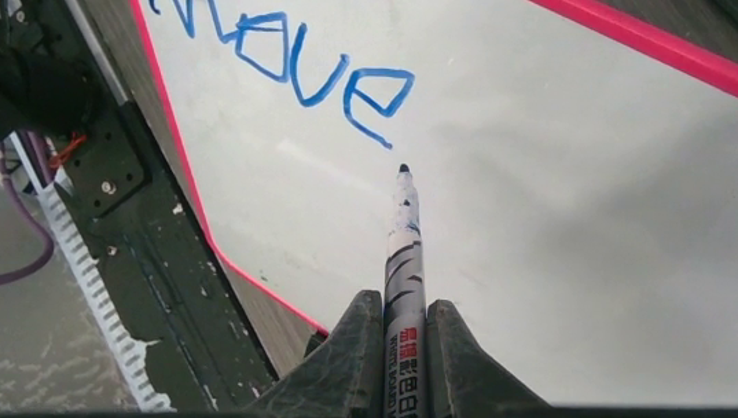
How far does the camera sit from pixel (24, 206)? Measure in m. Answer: 0.551 m
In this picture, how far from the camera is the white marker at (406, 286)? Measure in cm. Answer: 12.7 cm
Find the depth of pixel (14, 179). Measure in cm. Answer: 56.3 cm
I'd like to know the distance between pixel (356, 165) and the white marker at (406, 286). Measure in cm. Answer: 12.5 cm
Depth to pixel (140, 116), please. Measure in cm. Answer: 51.6 cm
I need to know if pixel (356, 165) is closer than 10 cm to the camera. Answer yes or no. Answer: no
